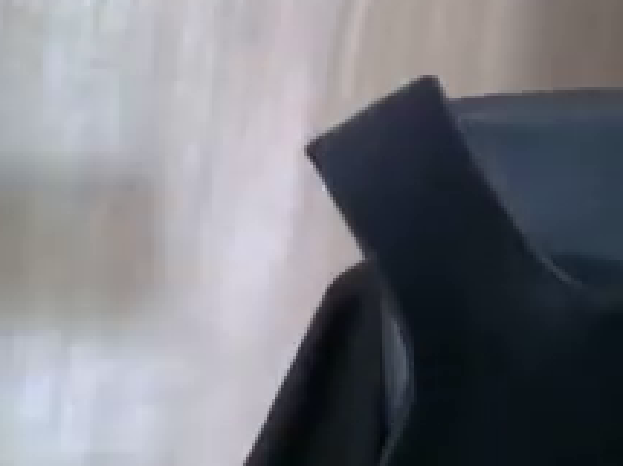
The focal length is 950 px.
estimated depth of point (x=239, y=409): 29.2 centimetres
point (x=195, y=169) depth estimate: 28.1 centimetres
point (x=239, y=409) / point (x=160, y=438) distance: 2.5 centimetres
